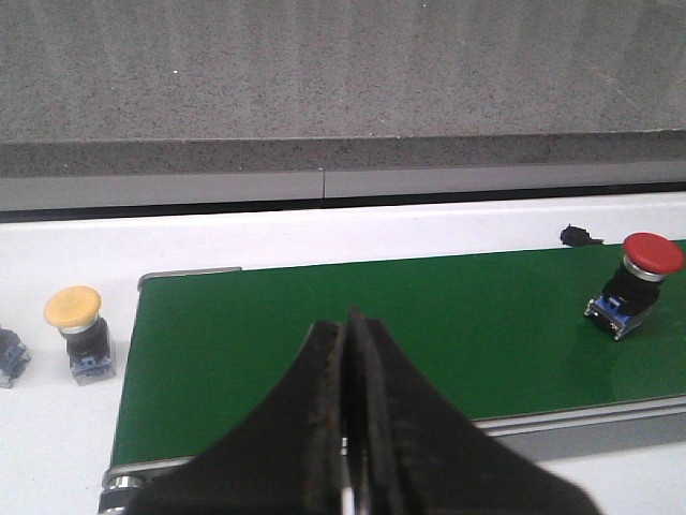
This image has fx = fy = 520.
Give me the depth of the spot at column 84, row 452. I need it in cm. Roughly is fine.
Depth: 38 centimetres.
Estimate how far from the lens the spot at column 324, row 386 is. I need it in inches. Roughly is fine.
Maybe 3 inches.
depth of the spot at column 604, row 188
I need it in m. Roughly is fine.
Roughly 0.65 metres from the viewpoint.
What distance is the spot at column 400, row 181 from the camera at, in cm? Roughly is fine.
About 59 centimetres.
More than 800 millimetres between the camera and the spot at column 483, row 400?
Nope
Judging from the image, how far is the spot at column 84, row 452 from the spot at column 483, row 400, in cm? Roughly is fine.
Roughly 28 centimetres.
